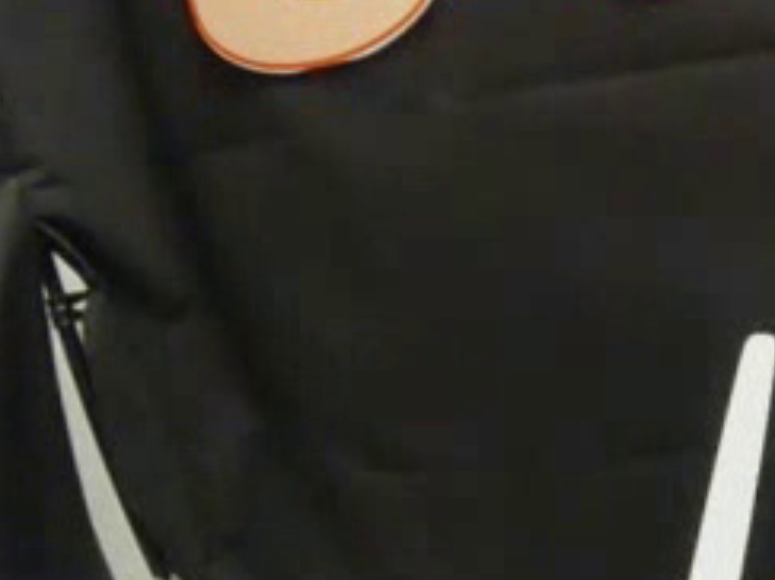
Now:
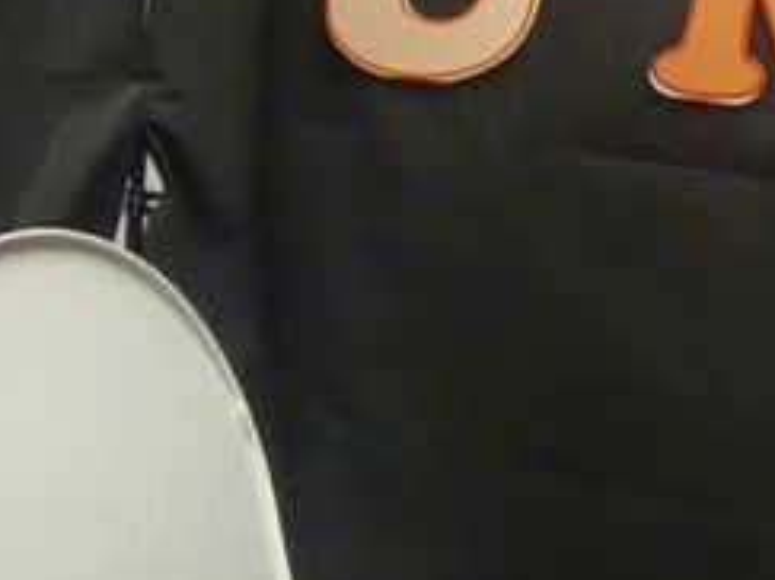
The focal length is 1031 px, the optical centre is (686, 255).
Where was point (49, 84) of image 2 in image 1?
out of view
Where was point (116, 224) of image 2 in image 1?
[48, 344]
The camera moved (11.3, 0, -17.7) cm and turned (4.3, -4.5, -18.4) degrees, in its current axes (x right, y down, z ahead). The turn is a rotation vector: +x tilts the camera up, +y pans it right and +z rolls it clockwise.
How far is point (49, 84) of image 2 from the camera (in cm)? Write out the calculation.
Match in image 1: out of view, so can't triangulate
Depth by eye ≈ 106.8 cm
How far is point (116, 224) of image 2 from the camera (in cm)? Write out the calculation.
Match in image 1: (48, 344)
Lens distortion: too large to triangulate
Depth by eye ≈ 119.3 cm
